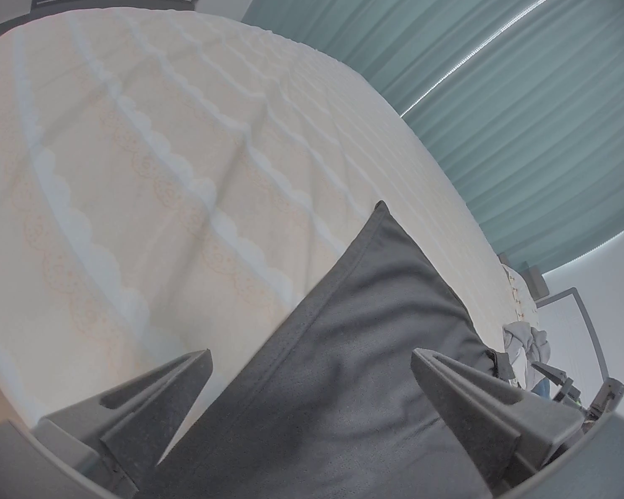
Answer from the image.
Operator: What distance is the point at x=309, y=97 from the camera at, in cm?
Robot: 33.8
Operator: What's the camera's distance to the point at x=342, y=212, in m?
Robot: 0.229
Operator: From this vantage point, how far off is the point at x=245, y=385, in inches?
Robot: 4.0
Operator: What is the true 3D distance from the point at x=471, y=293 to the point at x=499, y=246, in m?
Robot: 1.484
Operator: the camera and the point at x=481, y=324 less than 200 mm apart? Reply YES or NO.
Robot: NO
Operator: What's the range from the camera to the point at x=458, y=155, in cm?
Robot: 124.3
